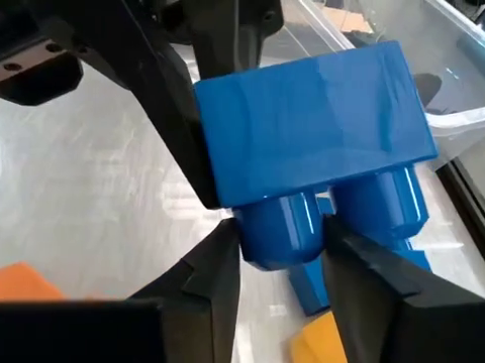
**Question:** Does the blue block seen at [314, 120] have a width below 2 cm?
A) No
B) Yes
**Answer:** A

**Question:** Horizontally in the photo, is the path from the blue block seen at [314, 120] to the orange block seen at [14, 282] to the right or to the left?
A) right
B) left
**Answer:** B

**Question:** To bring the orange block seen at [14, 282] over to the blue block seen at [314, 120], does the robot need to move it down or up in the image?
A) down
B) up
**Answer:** B

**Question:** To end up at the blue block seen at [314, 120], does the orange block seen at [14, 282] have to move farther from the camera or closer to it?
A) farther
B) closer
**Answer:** B

